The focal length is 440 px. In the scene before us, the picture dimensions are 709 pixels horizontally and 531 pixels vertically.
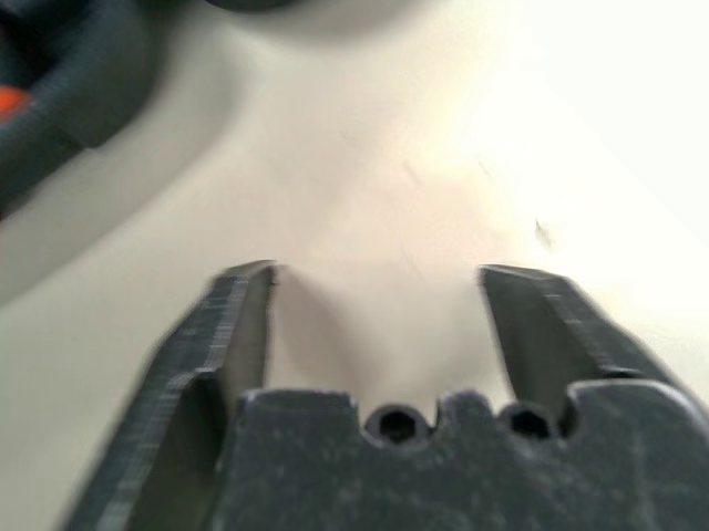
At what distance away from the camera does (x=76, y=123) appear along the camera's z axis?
0.112 metres

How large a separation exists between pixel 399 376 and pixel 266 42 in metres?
0.100

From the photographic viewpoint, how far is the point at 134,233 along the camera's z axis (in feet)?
0.374

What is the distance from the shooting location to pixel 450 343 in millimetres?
107

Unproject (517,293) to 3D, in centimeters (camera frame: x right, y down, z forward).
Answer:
(3.3, 0.6, 8.9)

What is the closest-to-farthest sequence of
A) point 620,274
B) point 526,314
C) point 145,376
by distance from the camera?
point 145,376, point 526,314, point 620,274

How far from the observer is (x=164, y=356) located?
65mm

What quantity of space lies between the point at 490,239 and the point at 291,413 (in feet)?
0.249

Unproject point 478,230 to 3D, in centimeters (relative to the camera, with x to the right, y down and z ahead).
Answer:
(3.3, -0.9, 11.4)

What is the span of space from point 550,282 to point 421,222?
0.041m

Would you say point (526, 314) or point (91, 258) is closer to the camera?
point (526, 314)

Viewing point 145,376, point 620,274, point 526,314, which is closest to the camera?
point 145,376

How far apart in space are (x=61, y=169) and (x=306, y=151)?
6.7 centimetres

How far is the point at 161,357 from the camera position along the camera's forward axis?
0.065 meters

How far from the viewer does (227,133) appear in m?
0.120

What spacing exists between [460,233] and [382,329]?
3.2cm

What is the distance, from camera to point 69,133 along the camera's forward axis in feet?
0.369

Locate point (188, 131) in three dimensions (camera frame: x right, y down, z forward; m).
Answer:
(-0.045, -0.037, 0.121)

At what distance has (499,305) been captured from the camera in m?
0.100

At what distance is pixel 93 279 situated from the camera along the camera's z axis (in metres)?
0.111

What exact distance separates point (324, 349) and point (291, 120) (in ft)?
0.207

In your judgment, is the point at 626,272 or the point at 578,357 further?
the point at 626,272

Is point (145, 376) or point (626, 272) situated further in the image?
point (626, 272)
